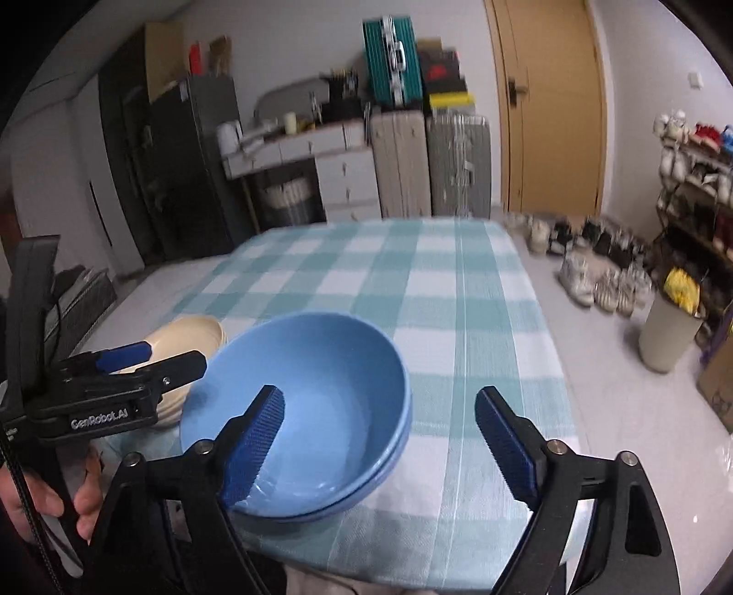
[request] Which one's nearer, the checked tablecloth @ (411, 283) or the wooden door @ (549, 105)? Answer in JSON.
[reply] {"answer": "checked tablecloth"}
[request] At what distance from the camera does the point at (374, 224) appear in millimeters? Roughly is fine. Answer in JSON.
[reply] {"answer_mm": 676}
[request] Can you tell how far the point at (434, 127) is from the camera in millimeters? Roughly is fine. Answer in JSON.
[reply] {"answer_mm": 1225}
[request] Quick one: the point at (597, 423) nearer the lens than the point at (606, 305)? Answer in JSON.
[reply] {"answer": true}
[request] how far the wooden door @ (549, 105) from the point at (572, 120)
Give it in millimeters. Roughly is fine. Answer in JSON.
[reply] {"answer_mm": 222}
